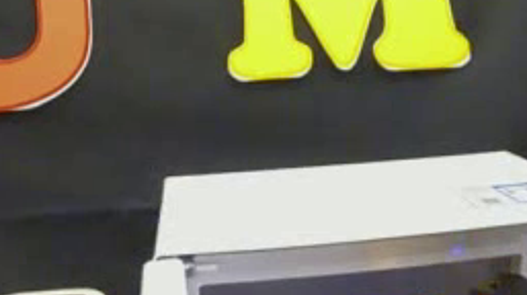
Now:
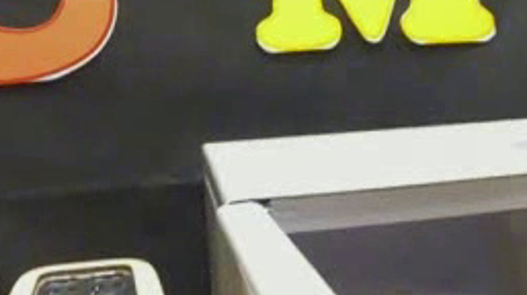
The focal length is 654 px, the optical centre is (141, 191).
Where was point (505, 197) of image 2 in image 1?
[431, 252]
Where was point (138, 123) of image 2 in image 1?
[115, 149]
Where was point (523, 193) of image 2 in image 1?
[451, 248]
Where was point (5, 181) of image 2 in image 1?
out of view
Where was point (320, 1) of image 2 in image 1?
[292, 28]
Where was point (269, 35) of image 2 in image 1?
[240, 64]
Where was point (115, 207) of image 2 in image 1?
[93, 229]
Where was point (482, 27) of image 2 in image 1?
[457, 53]
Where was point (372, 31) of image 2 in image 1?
[343, 59]
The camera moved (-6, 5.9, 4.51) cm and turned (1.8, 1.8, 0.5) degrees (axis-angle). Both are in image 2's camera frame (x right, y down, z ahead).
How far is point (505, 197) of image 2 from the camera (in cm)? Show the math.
Same point in image 1: (431, 252)
Lens distortion: too large to triangulate
Estimated depth: about 40.0 cm
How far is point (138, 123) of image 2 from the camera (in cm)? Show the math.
Same point in image 1: (115, 149)
Lens distortion: too large to triangulate
Estimated depth: about 78.3 cm
